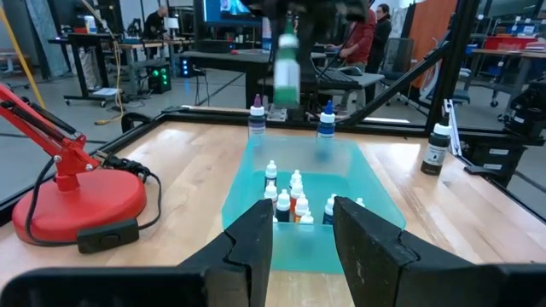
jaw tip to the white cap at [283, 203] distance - 250 mm
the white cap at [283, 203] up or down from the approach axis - down
